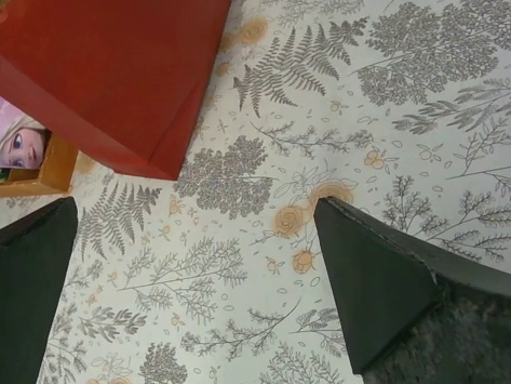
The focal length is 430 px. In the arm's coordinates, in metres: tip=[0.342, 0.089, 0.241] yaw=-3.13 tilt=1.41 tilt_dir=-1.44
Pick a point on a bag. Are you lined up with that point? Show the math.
Bag: at (84, 13)
Where the gripper would land if it went straight down: (387, 297)
Offset right in the image ~ -0.148 m
Offset up in the image ~ 0.221 m
Image right, in the arm's axes = (cos(yaw), sin(yaw)) = (cos(-3.13), sin(-3.13)) = (-1.000, -0.012)
Image up, in the arm's axes = (-sin(yaw), cos(yaw)) = (0.012, -1.000)
Move = offset right * image right + offset up * image up = -0.148 * (-1.000, -0.012) + 0.221 * (0.012, -1.000) = (0.151, -0.219) m
Goal = tip + move = (0.342, 0.089) + (0.151, -0.219) = (0.493, -0.130) m
Length of the move = sqrt(0.151**2 + (-0.219)**2) = 0.266 m
Lined up (within 0.02 m)? 0.266 >= 0.02, so no
